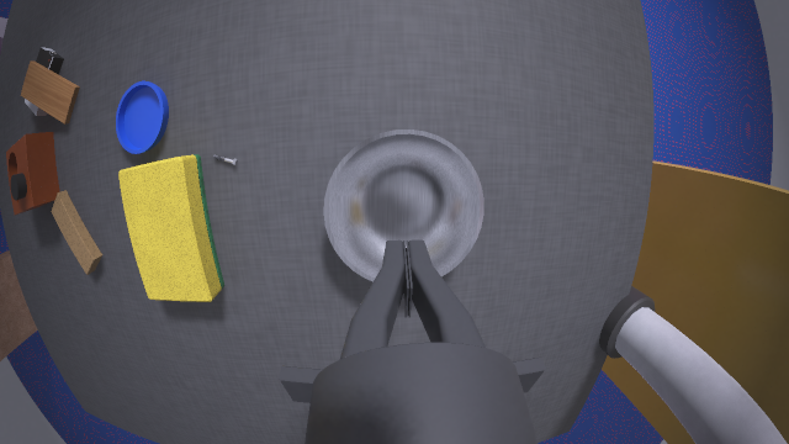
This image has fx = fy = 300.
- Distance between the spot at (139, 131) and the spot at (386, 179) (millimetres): 217
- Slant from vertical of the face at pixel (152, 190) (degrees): 90
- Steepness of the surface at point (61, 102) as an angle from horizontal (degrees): 16
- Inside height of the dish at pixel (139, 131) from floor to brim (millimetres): 8
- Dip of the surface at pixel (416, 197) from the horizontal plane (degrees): 0
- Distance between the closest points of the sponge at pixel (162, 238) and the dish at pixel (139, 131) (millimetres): 10
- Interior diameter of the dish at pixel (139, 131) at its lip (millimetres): 55
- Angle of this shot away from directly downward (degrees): 16
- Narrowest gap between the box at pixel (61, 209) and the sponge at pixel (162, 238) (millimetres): 86
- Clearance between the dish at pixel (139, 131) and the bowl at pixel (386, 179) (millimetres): 150
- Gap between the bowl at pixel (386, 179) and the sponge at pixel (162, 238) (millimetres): 101
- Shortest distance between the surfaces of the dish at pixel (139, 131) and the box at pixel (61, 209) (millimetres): 119
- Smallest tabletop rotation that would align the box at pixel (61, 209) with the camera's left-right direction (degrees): 54
